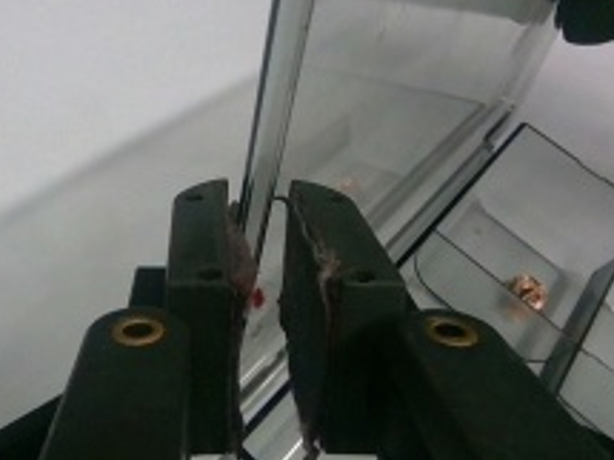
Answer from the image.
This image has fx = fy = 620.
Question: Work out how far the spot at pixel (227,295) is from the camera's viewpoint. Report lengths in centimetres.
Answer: Approx. 7.8cm.

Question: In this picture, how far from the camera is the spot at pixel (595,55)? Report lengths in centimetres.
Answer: Approx. 42.1cm.

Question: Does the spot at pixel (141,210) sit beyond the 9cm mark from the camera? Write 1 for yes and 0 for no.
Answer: 1

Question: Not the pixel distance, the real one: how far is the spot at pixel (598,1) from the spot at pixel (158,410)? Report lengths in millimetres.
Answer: Approx. 212mm.

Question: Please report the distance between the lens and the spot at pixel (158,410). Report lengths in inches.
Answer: Approx. 2.3in.

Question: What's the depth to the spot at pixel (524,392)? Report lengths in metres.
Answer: Approx. 0.067m.

